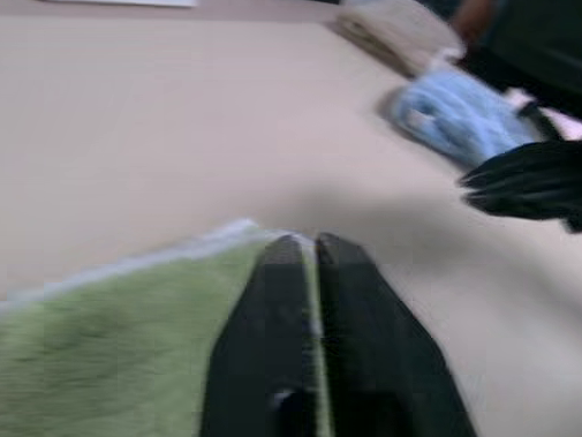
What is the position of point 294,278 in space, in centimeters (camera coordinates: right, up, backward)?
(0.0, -1.0, -7.5)

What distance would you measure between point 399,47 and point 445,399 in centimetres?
60.0

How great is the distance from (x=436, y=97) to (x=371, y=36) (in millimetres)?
205

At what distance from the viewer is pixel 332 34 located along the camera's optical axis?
0.638 metres

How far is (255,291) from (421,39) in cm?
63.8

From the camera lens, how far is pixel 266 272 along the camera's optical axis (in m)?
0.077

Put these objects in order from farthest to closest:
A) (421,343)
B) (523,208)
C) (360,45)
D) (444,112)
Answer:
(360,45) → (444,112) → (523,208) → (421,343)

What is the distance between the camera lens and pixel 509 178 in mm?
245

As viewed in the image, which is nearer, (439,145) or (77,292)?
(77,292)

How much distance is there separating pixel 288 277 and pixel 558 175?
0.705 feet

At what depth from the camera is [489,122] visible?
1.536 ft

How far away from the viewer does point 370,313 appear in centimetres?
6.9

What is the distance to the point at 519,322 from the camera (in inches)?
11.81

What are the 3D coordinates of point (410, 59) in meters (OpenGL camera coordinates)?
(0.154, 0.206, -0.589)

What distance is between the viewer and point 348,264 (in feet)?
0.262

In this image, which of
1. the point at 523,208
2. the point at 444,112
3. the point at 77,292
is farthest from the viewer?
the point at 444,112

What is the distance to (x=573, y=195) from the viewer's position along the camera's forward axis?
23.1 cm

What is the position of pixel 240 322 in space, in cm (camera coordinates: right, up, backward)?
(-0.7, -1.5, -6.6)

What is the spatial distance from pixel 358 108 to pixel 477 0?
25.41 inches

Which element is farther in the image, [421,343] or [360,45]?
[360,45]

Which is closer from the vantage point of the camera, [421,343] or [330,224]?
[421,343]

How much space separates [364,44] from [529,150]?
0.437m

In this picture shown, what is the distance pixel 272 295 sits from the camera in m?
0.071
